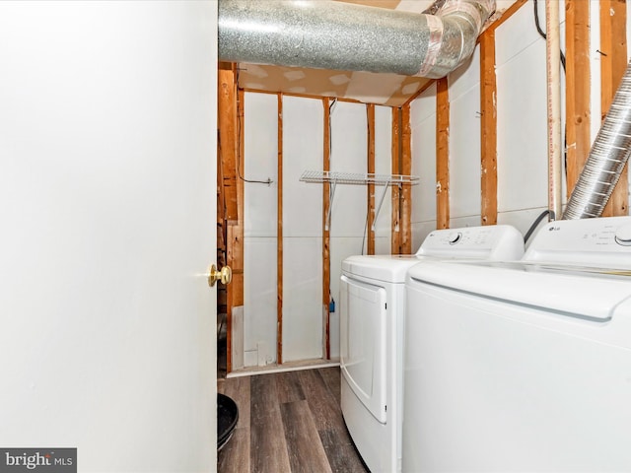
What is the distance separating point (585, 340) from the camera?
505mm

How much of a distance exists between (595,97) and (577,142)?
193mm

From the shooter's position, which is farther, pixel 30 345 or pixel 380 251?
pixel 380 251

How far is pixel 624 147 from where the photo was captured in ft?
3.48

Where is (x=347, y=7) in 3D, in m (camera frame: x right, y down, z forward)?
(0.17, -1.24, 1.55)

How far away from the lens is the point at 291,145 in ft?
8.55

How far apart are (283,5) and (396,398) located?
1.95 meters

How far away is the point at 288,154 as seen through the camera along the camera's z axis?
2.60 metres

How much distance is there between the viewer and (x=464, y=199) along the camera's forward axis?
6.54 feet

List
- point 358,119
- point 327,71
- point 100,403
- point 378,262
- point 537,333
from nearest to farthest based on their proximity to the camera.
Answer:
point 100,403 → point 537,333 → point 378,262 → point 327,71 → point 358,119

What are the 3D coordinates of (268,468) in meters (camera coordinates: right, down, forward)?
(-0.23, 1.16, 1.43)

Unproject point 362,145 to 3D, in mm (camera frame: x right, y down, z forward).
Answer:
(449, -873, 2744)

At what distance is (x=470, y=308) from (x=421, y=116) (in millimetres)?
2213

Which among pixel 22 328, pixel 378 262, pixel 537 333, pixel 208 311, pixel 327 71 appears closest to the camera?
pixel 22 328

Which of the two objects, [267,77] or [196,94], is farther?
[267,77]

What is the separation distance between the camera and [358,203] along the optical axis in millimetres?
2744

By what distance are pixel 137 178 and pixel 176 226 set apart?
0.60ft

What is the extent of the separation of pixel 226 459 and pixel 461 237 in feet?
5.74

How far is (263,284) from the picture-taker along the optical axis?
256 centimetres

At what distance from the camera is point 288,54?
62.2 inches

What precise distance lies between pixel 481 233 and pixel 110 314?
1.65 metres

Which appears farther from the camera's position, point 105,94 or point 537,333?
point 537,333

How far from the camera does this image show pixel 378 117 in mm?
2785
